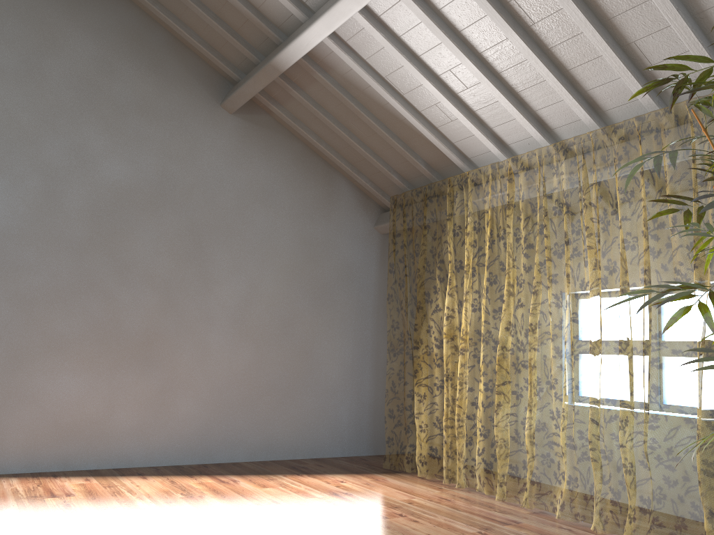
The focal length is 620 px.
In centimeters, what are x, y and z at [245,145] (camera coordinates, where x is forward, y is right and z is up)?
(588, -106, 116)

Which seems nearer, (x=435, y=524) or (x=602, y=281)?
(x=435, y=524)

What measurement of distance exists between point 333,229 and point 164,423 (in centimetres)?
246

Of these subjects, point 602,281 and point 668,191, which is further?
point 602,281

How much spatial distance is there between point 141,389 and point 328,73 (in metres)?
3.05

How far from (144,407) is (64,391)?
2.09 feet

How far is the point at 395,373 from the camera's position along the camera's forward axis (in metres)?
16.5

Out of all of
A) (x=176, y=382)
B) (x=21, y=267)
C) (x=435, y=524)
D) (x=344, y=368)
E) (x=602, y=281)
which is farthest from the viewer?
(x=602, y=281)

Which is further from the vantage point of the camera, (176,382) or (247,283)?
(247,283)

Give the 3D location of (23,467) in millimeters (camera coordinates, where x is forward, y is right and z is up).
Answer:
(4633, -2500, -1497)

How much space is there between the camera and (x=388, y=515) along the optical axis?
154 inches

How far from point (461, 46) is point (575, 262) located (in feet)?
31.5

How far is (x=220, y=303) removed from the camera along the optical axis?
18.4 ft

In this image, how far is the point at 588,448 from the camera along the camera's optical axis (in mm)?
11878

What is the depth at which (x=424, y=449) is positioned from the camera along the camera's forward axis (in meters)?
22.5

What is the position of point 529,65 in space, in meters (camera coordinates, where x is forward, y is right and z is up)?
(4.12, 1.15, 1.34)

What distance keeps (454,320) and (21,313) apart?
65.1 feet

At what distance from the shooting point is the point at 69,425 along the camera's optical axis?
4831mm

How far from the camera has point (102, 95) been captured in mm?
5204

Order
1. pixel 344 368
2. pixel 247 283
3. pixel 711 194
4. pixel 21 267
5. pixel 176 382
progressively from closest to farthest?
pixel 711 194 → pixel 21 267 → pixel 176 382 → pixel 247 283 → pixel 344 368

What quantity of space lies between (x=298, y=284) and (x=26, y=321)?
2369mm

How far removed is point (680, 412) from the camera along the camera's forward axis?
1069 cm

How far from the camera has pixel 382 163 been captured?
5.86 meters
